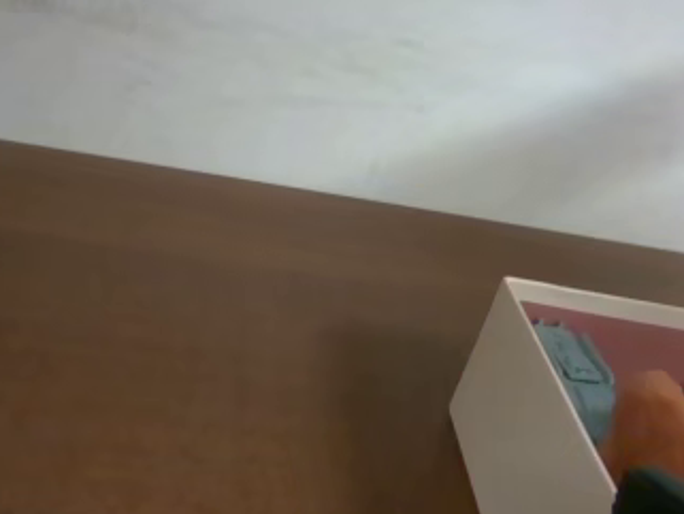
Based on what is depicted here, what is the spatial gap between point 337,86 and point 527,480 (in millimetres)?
389

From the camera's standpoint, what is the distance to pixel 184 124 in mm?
591

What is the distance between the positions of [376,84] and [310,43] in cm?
6.7

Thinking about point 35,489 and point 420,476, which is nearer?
point 35,489

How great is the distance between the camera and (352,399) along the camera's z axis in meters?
0.395

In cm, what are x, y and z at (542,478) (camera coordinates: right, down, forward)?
(8.1, 9.1, 28.8)

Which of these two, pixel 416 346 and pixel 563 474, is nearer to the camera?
pixel 563 474

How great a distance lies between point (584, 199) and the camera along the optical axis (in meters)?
0.681

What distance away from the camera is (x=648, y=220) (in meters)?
0.703

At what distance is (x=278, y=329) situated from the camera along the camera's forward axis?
0.435 m

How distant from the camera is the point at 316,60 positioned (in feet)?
1.903

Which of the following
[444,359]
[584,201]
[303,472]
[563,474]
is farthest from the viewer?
[584,201]

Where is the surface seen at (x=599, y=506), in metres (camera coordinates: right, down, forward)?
(0.089, 0.086, 0.245)

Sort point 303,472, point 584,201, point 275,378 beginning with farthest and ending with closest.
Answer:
point 584,201 > point 275,378 > point 303,472

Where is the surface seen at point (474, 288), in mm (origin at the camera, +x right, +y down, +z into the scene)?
(101, 25, 548)

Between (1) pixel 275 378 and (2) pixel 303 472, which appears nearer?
(2) pixel 303 472

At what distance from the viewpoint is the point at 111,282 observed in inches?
17.06

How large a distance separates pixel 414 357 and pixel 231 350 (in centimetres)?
11.9

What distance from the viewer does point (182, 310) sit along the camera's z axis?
16.83 inches

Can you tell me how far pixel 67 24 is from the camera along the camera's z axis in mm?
537

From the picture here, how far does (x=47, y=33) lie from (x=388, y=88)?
0.933ft

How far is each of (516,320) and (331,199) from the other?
314 mm
